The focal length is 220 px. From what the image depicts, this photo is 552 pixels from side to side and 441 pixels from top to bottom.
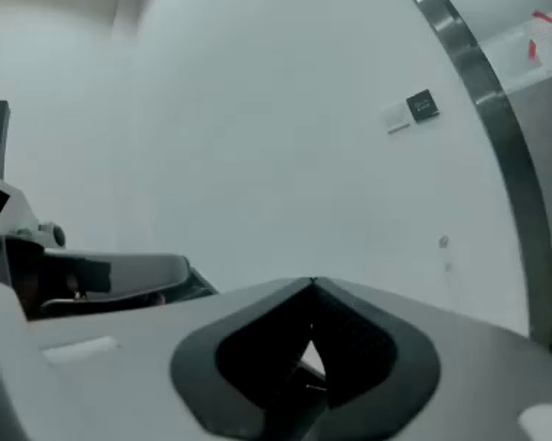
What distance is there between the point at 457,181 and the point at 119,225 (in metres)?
3.479

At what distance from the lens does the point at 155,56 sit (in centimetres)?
157.3

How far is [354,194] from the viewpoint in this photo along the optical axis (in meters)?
0.786

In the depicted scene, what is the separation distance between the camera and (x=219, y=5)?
3.257 feet

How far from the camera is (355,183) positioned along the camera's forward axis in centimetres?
77.1

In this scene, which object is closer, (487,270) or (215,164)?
(487,270)

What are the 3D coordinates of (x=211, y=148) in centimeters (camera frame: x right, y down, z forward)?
(-39.1, -40.9, 124.8)

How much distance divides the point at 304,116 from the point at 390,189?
0.459 meters

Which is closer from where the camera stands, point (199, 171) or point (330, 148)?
point (330, 148)

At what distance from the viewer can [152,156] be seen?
1789 millimetres

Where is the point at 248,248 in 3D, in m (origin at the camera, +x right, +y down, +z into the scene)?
(-0.145, 0.153, 1.217)

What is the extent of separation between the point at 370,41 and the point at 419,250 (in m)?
0.794

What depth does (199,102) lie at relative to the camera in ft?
4.095

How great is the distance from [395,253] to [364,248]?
0.386 ft

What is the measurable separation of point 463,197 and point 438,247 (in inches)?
7.48

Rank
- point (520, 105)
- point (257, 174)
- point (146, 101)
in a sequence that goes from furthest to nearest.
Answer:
point (146, 101), point (257, 174), point (520, 105)

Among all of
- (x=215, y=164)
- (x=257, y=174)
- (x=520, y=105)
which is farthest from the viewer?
(x=215, y=164)

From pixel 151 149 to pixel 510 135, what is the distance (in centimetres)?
230.1

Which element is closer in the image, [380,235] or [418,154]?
[418,154]

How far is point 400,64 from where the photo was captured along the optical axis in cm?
55.2

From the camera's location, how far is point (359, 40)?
0.606 m

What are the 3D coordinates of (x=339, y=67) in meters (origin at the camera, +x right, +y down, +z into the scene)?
(0.229, -0.580, 0.688)

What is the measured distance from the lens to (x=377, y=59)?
0.593 m
